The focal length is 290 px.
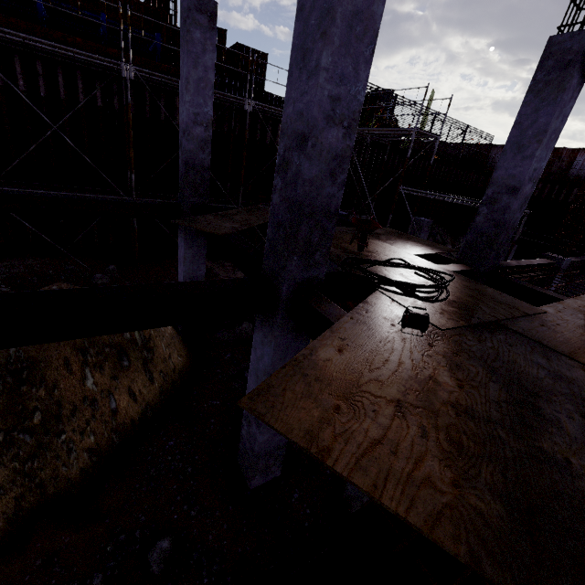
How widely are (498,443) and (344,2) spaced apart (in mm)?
3683

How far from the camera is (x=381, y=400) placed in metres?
2.07

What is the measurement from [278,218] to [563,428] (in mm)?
3191

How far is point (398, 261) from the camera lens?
18.0 feet

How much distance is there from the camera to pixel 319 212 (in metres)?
3.38

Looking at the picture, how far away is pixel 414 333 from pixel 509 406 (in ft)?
3.37

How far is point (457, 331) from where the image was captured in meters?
3.31

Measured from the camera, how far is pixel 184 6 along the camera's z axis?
5.93 meters

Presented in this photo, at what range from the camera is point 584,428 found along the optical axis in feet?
7.09

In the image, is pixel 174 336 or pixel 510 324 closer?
pixel 510 324

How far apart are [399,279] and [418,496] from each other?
11.3 feet

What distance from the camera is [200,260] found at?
8133 millimetres

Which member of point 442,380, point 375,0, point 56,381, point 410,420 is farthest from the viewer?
point 56,381

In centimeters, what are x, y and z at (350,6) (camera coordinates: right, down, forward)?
(52, -254, 260)

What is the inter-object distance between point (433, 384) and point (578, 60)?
6.28 metres

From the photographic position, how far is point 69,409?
5.02 metres

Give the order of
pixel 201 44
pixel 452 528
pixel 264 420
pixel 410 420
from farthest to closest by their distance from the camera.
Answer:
pixel 201 44 > pixel 410 420 > pixel 264 420 > pixel 452 528

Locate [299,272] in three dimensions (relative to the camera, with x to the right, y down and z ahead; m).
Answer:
(0.08, -0.24, 3.61)

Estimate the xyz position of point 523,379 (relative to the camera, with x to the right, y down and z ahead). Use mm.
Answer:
(2068, 782, 2621)

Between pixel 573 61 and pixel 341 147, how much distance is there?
500 centimetres

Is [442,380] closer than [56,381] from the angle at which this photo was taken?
Yes

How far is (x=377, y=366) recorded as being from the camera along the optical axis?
2.45 metres

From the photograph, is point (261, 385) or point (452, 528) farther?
point (261, 385)
